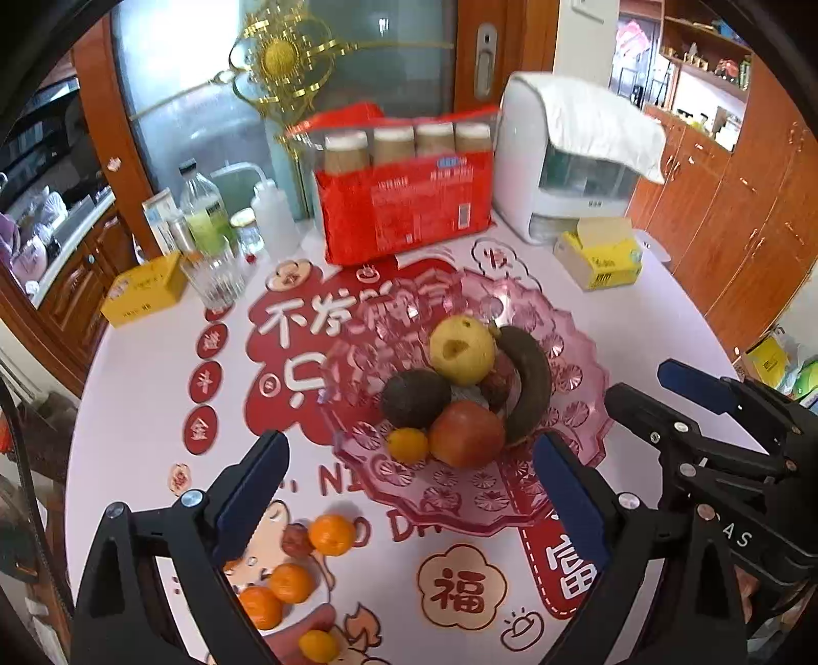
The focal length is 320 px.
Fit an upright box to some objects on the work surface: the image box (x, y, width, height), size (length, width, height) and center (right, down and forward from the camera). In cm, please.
- orange tangerine: [266, 563, 49, 41], [4.2, 3.6, 3.1], [-10.2, 22.0, 19.8] cm

